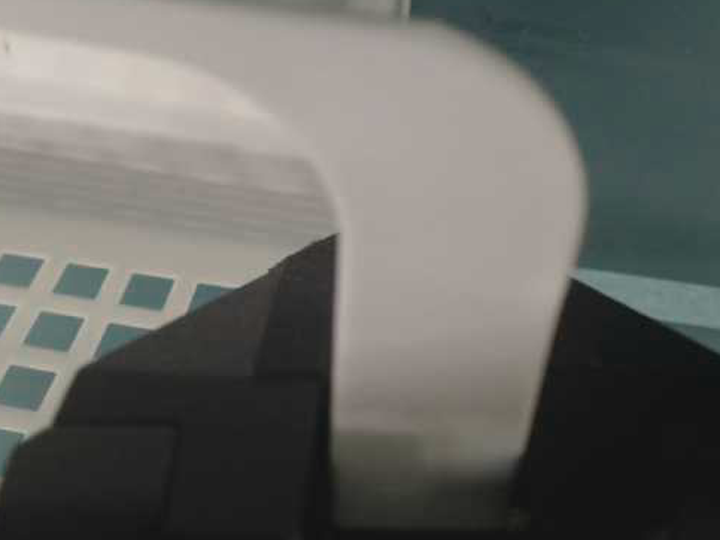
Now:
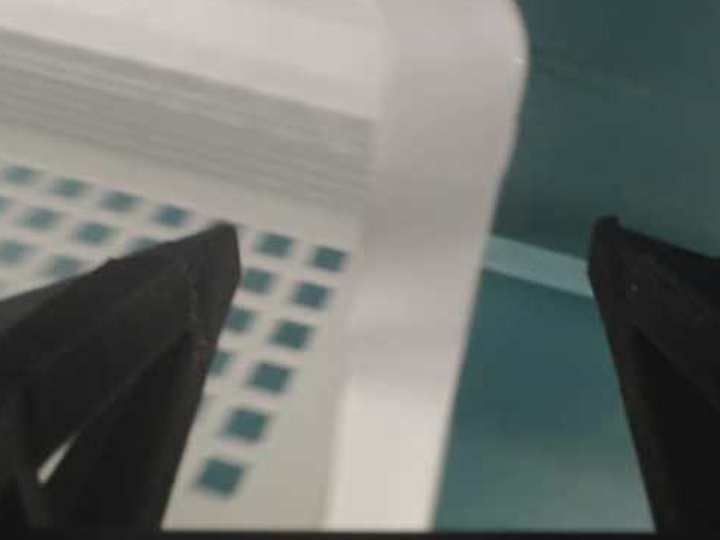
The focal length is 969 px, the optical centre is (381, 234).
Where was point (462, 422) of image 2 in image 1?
hidden
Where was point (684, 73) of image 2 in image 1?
[695, 15]
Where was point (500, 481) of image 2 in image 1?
hidden
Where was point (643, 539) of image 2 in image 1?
on the gripper
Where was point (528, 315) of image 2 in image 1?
hidden
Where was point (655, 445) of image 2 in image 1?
on the gripper
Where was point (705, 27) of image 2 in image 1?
out of view
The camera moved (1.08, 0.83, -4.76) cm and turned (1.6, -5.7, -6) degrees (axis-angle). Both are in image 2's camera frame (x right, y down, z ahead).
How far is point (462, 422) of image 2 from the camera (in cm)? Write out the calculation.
In image 1: hidden, so can't triangulate
Depth ≈ 30.7 cm
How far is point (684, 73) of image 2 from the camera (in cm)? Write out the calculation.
In image 1: (695, 15)
Lens distortion: small
Without the rotation = (695, 15) rotated by (-1.6, 5.7, 6) degrees = (824, 75)
Shift in x = 824 - 684 = 140 px
Pixels from centre = 824 - 381 = 443 px
Depth = (focal length × move right - pixels from centre × move ahead) / shift = (969 × 1.08 - 443 × (-4.76)) / 140 = (1046.52 - (-2108.68)) / 140 = 3155.2 / 140 = 22.5 cm
